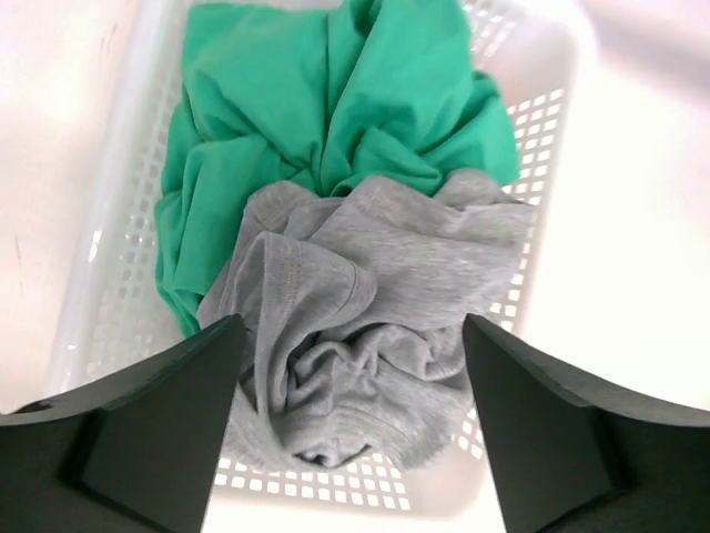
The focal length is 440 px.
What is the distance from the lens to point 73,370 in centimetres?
22.1

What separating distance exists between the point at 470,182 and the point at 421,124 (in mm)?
40

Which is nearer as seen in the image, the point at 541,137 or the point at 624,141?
the point at 541,137

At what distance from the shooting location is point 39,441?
0.177ft

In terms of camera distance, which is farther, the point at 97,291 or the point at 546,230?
the point at 546,230

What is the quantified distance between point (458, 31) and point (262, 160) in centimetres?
12.6

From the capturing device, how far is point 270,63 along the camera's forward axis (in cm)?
21.7

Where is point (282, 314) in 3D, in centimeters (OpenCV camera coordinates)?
(-3.0, 1.7, 17.5)

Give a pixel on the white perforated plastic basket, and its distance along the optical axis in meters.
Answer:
[546,133], 0.285 meters

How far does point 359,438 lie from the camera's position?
0.229 meters

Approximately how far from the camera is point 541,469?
3.37 inches

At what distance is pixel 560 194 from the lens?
27.0cm

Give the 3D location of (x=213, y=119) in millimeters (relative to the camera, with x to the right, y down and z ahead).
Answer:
(-76, -81, 228)

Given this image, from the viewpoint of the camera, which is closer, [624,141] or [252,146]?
[252,146]

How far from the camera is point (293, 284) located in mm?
174

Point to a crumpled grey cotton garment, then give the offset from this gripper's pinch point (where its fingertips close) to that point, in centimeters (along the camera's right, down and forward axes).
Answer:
(377, 278), offset (1.1, -1.5, 4.9)

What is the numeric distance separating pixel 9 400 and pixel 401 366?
289 millimetres

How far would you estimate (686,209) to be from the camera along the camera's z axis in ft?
1.341

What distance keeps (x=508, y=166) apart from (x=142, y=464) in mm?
259
